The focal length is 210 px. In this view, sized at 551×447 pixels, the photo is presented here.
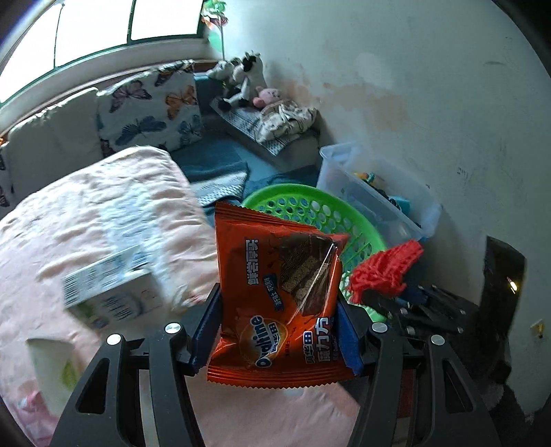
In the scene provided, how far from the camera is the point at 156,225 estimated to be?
0.916ft

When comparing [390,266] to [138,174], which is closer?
[390,266]

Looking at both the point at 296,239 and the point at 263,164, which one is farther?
the point at 263,164

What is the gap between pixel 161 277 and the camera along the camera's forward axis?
9.10 inches

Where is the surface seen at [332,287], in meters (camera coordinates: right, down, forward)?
(0.031, 0.029, 0.111)

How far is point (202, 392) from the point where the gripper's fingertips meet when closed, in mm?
146

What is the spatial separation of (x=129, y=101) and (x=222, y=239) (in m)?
1.078

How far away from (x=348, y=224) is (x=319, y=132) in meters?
0.758

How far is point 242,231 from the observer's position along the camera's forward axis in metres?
0.119

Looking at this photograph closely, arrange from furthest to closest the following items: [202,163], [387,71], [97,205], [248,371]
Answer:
[202,163] → [387,71] → [97,205] → [248,371]

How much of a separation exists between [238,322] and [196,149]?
1.097m

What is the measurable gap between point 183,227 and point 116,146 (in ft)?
2.918

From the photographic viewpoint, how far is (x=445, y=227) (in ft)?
2.172

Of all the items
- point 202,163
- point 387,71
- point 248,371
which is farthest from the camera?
point 202,163

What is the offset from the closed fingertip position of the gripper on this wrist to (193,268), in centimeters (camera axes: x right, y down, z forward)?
(-10.0, 0.8, 11.4)

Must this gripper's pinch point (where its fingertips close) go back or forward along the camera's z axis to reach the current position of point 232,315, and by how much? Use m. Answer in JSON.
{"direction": "back", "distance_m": 0.022}

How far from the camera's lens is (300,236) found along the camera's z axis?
0.398ft

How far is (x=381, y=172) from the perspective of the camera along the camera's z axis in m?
0.804

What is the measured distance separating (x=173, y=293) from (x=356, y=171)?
90.7cm

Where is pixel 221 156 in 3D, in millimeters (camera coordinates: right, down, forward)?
(-265, -382, 984)

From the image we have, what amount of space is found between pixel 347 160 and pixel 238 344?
33.53 inches

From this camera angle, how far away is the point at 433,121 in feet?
1.750

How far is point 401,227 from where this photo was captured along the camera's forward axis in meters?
0.551

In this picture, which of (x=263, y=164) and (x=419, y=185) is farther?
(x=263, y=164)

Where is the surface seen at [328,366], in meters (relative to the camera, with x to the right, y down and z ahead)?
(0.030, 0.073, 0.097)

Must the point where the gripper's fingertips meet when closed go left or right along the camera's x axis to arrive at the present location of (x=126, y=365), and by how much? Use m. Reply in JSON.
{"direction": "left", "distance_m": 0.057}

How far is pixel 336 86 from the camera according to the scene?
30.10 inches
